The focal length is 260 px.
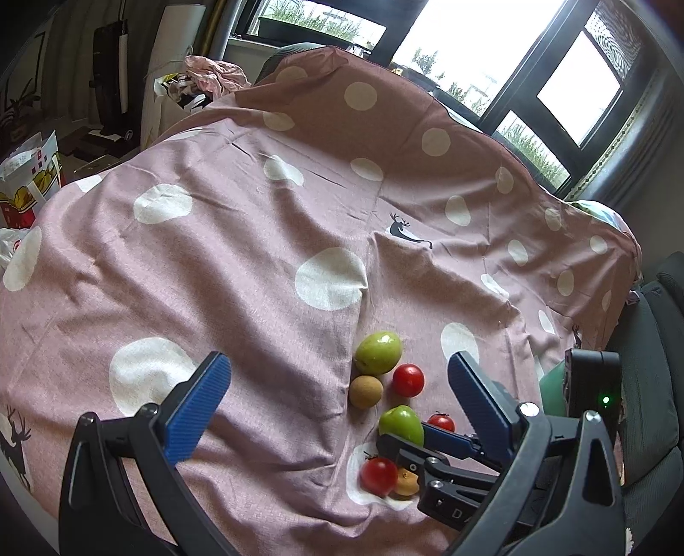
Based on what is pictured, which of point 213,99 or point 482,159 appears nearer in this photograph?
point 213,99

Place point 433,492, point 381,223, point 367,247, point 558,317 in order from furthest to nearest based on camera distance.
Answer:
point 558,317, point 381,223, point 367,247, point 433,492

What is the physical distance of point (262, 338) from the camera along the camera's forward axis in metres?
0.173

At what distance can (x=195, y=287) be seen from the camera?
19.0 centimetres

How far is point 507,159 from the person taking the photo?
20.15 inches

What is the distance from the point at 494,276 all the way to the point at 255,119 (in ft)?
1.753

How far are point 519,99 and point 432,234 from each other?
108.8 centimetres

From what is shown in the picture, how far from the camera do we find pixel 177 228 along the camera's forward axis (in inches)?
8.13

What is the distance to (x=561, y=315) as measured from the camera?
501 mm

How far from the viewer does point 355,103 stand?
18.00 inches

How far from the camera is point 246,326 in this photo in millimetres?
176

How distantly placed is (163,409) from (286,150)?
16.41 inches

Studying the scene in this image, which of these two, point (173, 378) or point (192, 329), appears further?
point (192, 329)

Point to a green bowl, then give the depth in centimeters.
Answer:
(551,387), 24.9 centimeters

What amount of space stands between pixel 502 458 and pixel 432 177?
1.754 ft

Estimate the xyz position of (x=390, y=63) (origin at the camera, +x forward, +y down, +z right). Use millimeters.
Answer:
(880, -987, 214)

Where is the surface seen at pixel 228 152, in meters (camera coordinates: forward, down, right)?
(0.319, -0.184, -0.164)

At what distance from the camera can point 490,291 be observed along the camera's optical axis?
34.5 centimetres
